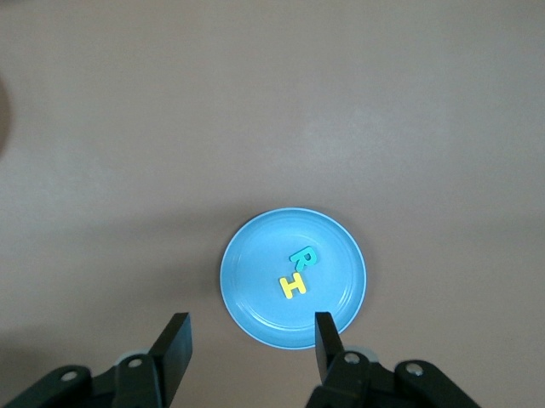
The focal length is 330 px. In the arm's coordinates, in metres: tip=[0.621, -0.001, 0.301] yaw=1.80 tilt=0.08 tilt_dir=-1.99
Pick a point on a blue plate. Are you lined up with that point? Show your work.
Blue plate: at (294, 265)
Where the gripper would land: (277, 233)
Gap right in the picture ≈ 0.022 m
Gap up in the picture ≈ -0.045 m
Picture right, in the arm's axes = (cos(yaw), sin(yaw)) = (cos(1.80), sin(1.80)) = (-0.227, 0.974)
Picture up, in the arm's axes = (-sin(yaw), cos(yaw)) = (-0.974, -0.227)
Move = gap right × picture right + gap up × picture up = 0.022 × (-0.227, 0.974) + (-0.045) × (-0.974, -0.227) = (0.039, 0.032) m
New position = tip + move = (0.621, -0.001) + (0.039, 0.032) = (0.660, 0.031) m
Distance to move = √(0.039² + 0.032²) = 0.050 m
Lined up (within 0.02 m)? 0.050 ≥ 0.02, so no
